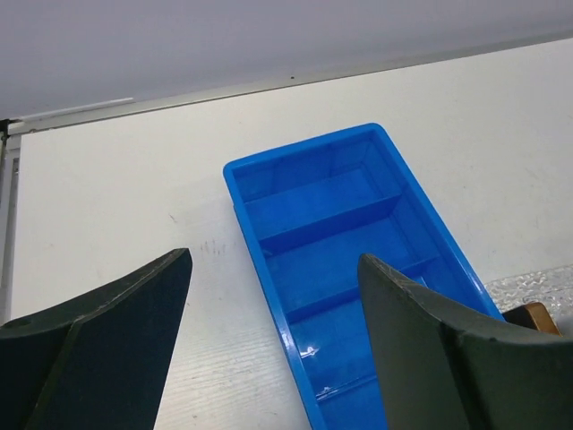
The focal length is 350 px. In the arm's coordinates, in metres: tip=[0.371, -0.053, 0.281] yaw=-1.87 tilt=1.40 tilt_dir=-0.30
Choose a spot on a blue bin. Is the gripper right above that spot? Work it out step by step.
Blue bin: pixel (323, 201)
Spot straight below the gripper: (273, 355)
Error right in the image ≈ 0.061 m
Error up in the image ≈ 0.193 m
Image right, in the arm's axes = (cos(yaw), sin(yaw)) = (cos(-1.87), sin(-1.87)) = (-0.295, -0.956)
Image up, in the arm's axes = (-sin(yaw), cos(yaw)) = (0.956, -0.295)
Move = error right × image right + error up × image up = 0.061 × (-0.295, -0.956) + 0.193 × (0.956, -0.295) = (0.167, -0.115) m
Goal = tip + move = (0.371, -0.053) + (0.167, -0.115) = (0.538, -0.168) m
Distance to move = √(0.167² + (-0.115)²) = 0.203 m
Lined up (within 0.02 m)? 0.203 ≥ 0.02, so no
